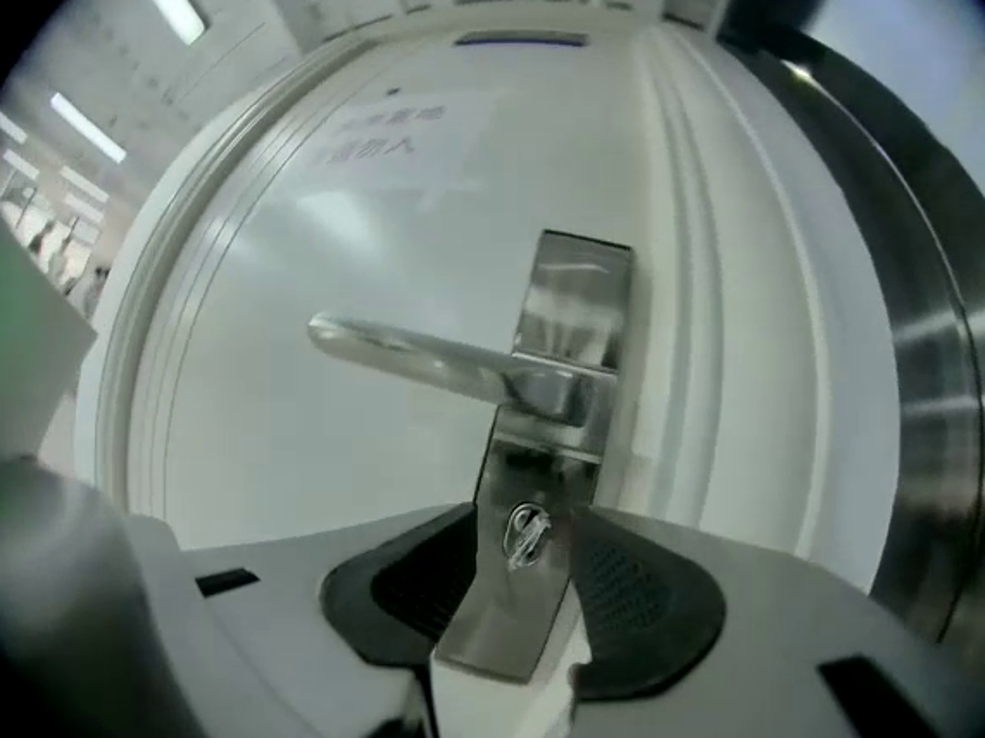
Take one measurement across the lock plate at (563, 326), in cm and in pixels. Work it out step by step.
Real size ≈ 6.4 cm
Edge pixels: (487, 445), (597, 472)
Apparent size = √((597 − 487)² + (472 − 445)²) = 113 px
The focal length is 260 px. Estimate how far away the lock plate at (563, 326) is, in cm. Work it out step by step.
Depth = focal length × real size / apparent size = 260 × 6.4 / 113 = 14.7 cm
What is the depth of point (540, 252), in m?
0.18
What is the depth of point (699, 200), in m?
0.15
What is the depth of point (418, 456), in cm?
15.5
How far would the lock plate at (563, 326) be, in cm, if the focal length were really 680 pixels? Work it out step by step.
Depth = focal length × real size / apparent size = 680 × 6.4 / 113 = 38.5 cm
